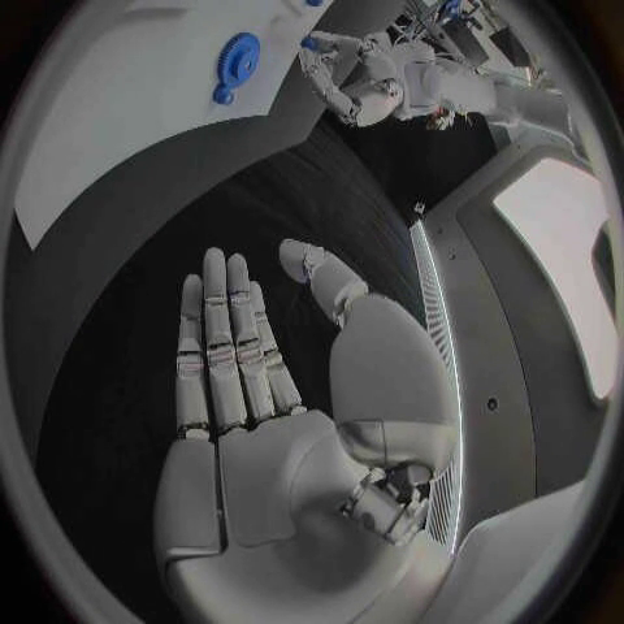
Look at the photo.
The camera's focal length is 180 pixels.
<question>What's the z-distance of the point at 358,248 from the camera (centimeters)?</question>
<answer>136.2 centimeters</answer>
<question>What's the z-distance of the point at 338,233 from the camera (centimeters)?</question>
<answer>124.4 centimeters</answer>
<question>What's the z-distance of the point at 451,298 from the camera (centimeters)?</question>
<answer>183.9 centimeters</answer>
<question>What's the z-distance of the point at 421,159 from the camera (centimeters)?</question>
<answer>208.3 centimeters</answer>
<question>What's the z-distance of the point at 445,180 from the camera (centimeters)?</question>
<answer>212.6 centimeters</answer>
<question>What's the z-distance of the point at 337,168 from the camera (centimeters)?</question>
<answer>165.2 centimeters</answer>
